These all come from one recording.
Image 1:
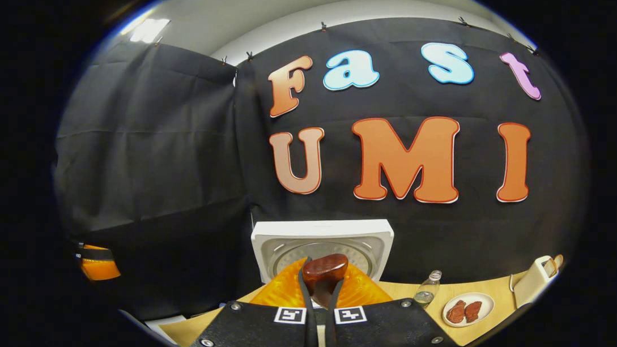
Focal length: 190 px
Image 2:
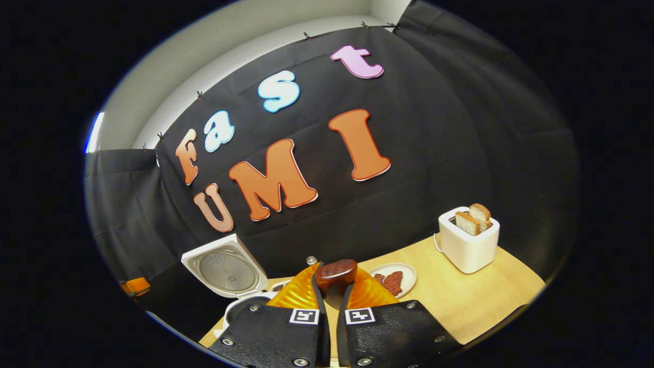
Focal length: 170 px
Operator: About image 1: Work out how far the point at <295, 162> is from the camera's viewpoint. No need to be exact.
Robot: It's 74 centimetres away.
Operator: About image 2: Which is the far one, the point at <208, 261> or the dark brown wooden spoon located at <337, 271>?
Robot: The point at <208, 261> is deeper.
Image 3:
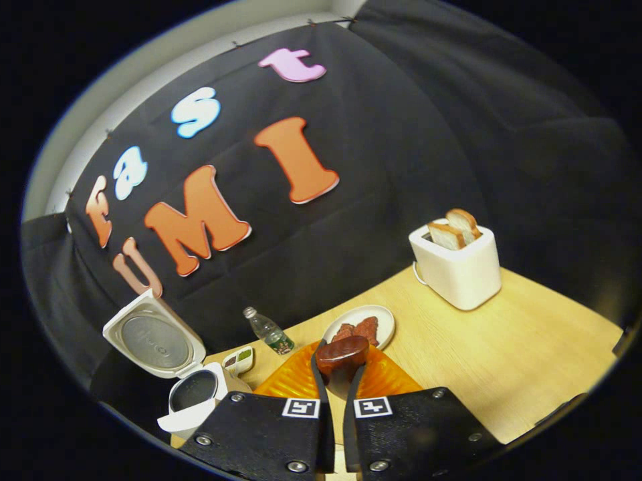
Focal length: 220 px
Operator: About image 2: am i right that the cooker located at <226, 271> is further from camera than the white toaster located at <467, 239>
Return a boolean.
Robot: True
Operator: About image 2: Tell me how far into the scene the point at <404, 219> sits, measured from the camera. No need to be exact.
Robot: Depth: 62 centimetres.
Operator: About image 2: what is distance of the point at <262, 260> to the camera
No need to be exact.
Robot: Approximately 77 centimetres.
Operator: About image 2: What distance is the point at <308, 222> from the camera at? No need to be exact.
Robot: Depth: 68 centimetres.
